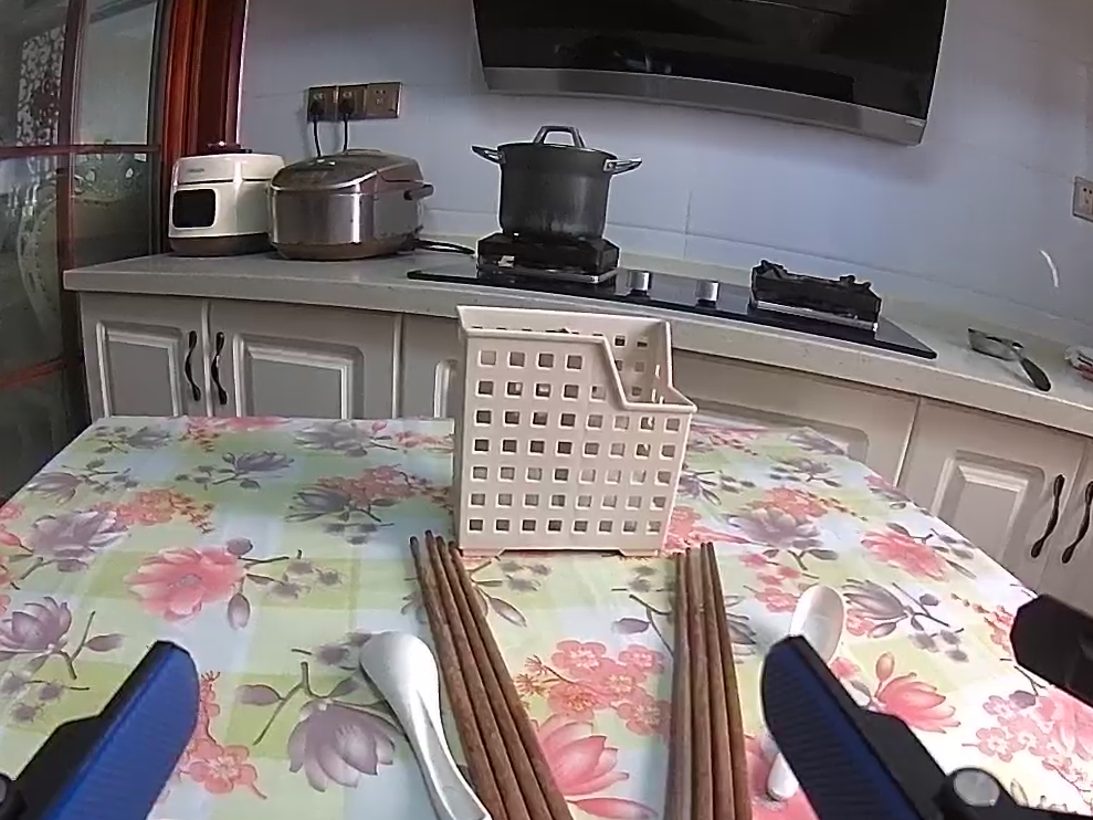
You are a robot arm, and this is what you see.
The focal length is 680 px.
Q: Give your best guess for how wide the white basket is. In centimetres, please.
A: roughly 14.6 centimetres
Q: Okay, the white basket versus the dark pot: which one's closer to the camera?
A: the white basket
